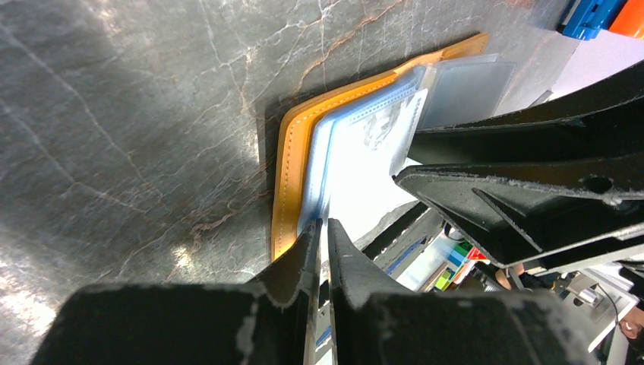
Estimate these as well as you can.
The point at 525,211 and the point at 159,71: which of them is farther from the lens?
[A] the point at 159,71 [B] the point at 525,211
B
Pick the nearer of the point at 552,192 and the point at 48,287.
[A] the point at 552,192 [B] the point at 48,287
B
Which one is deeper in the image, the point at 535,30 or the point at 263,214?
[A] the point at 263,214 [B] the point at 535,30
B
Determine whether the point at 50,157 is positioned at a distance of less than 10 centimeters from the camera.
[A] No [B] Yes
B
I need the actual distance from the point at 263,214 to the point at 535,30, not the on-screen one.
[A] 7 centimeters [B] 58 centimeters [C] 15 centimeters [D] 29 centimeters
D
